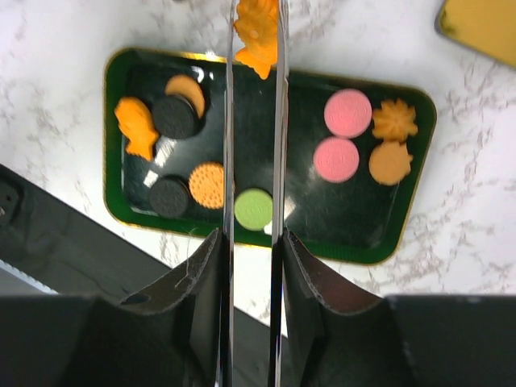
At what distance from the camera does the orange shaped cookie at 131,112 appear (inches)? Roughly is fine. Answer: Around 12 inches.
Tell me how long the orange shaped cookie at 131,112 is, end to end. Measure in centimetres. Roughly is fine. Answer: It's 6 centimetres long.
